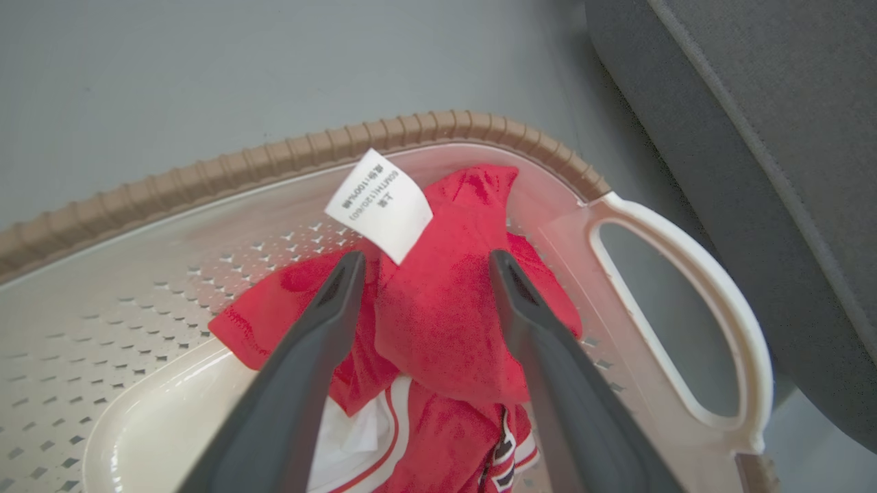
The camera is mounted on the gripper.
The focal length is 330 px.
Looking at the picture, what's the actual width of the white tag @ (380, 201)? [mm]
29
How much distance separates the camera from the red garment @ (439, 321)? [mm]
106
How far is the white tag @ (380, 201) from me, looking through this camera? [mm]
101
